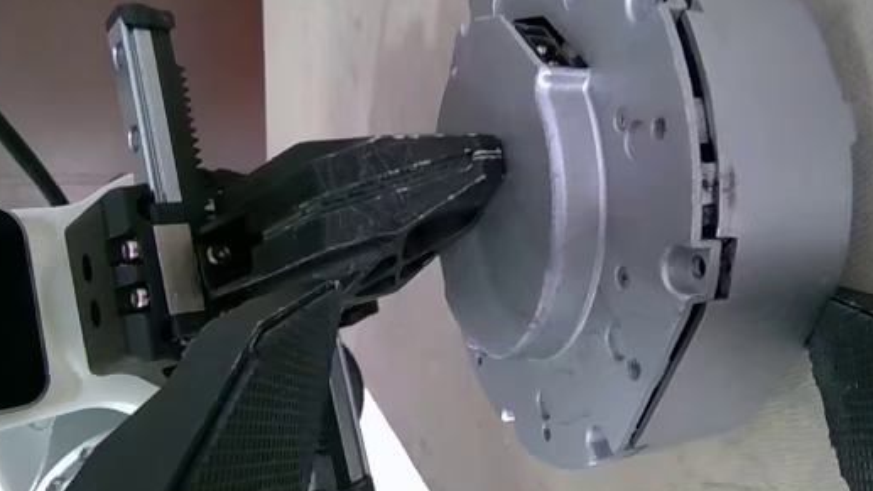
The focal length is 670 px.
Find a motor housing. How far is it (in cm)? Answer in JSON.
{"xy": [743, 196], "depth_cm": 8.1}
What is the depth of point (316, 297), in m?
0.089
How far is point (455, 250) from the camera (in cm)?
13.8
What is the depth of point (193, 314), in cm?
12.6
